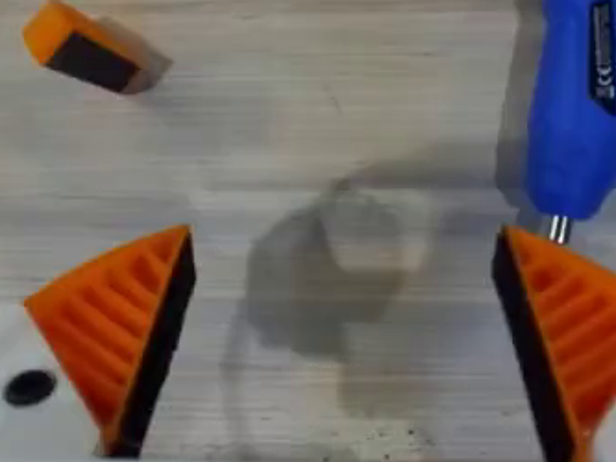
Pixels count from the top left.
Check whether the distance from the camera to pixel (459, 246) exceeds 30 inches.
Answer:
Nope
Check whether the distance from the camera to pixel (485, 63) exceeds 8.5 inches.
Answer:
Yep
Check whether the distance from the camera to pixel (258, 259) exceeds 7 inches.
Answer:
Yep
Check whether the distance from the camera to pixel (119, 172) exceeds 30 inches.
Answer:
Nope
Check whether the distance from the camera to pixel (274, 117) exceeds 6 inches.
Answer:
Yep
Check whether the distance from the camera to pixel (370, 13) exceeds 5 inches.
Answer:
Yep
